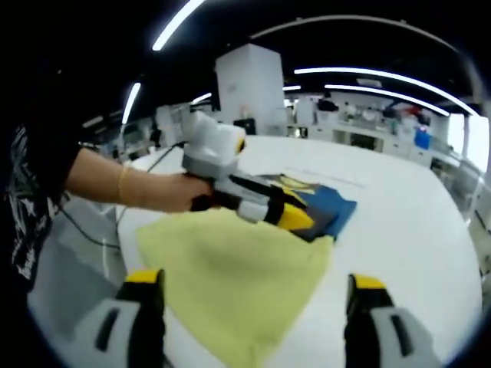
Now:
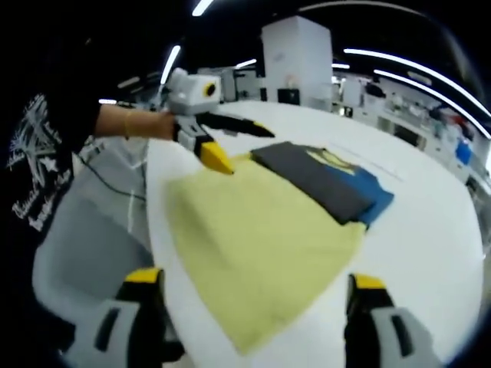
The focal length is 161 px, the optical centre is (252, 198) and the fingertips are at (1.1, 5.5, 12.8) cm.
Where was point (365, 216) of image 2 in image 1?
[330, 229]
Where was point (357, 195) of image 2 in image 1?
[320, 212]
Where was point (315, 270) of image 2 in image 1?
[292, 289]
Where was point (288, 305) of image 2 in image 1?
[273, 326]
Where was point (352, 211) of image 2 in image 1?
[317, 228]
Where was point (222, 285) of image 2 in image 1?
[207, 318]
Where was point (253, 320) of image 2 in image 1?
[243, 344]
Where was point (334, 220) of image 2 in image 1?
[301, 239]
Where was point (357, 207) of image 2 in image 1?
[322, 222]
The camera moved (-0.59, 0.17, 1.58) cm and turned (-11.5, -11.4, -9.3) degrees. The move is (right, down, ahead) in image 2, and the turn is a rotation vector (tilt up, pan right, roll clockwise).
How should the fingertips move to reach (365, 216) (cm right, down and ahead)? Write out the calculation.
Match in image 1: (330, 229)
Lens distortion: too large to triangulate
Depth by eye ≈ 22.3 cm
Right of the camera ≈ 19.2 cm
Down from the camera ≈ 3.1 cm
From the fingertips = (right, down, depth) - fingertips = (19.2, 3.1, 22.3) - (1.1, 5.5, 12.8) = (18.1, -2.4, 9.5) cm
Would closing now pinch that exact spot? no
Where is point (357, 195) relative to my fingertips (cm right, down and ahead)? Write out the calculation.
Match in image 1: (320, 212)
Lens distortion: too large to triangulate
Depth by eye ≈ 26.6 cm
Right of the camera ≈ 20.6 cm
Down from the camera ≈ -0.5 cm
From the fingertips = (right, down, depth) - fingertips = (20.6, -0.5, 26.6) - (1.1, 5.5, 12.8) = (19.5, -6.0, 13.8) cm
Would closing now pinch that exact spot? no
